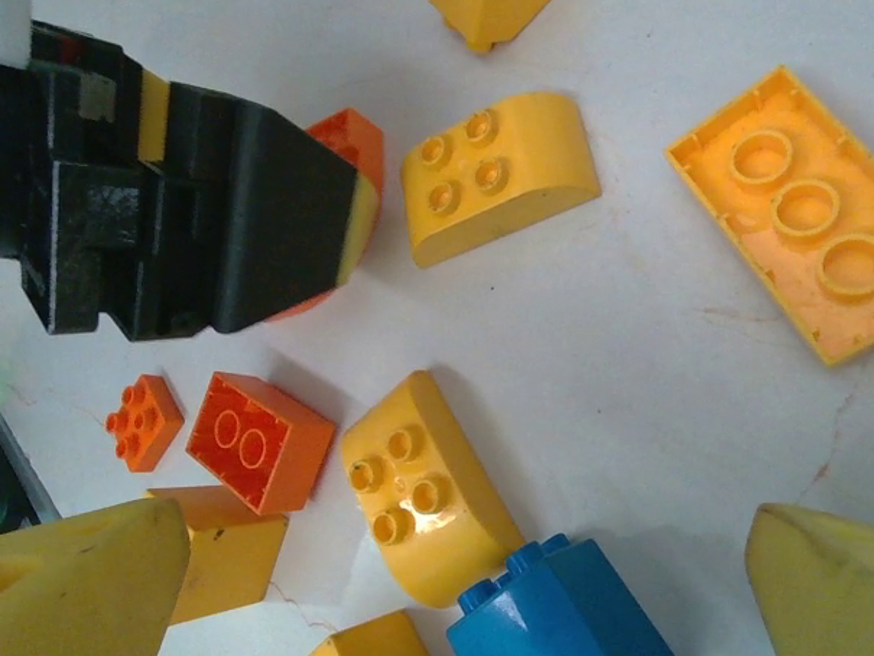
**I need to line up with the rounded yellow brick near x=426, y=486. How far sideways in cm? Use a full sentence.**
With respect to the gripper tips, the lateral displacement of the rounded yellow brick near x=426, y=486 is 1.1 centimetres to the left.

**I need to line up with the small orange brick near x=145, y=421. How far sideways in cm? Use a full sentence.**
With respect to the gripper tips, the lateral displacement of the small orange brick near x=145, y=421 is 13.7 centimetres to the left.

**I need to line up with the flat yellow plate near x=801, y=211. How far sideways in cm? Use a full sentence.**
With respect to the gripper tips, the lateral displacement of the flat yellow plate is 7.5 centimetres to the right.

**I need to line up with the blue brick near x=564, y=623. How far sideways in cm? Use a full sentence.**
With respect to the gripper tips, the lateral displacement of the blue brick near x=564, y=623 is 2.0 centimetres to the right.

**How far in the gripper's pointing direction does the flat yellow plate lie beyond the fingertips in cm? Use a full sentence.**
In the pointing direction, the distance still to close between the jaws and the flat yellow plate is 5.7 centimetres.

**How far ahead, along the approach direction, is the rounded yellow brick near x=426, y=486 from the gripper fingers in cm? Use a full sentence.**
Along where the gripper points, the separation between its tips and the rounded yellow brick near x=426, y=486 is 4.8 centimetres.

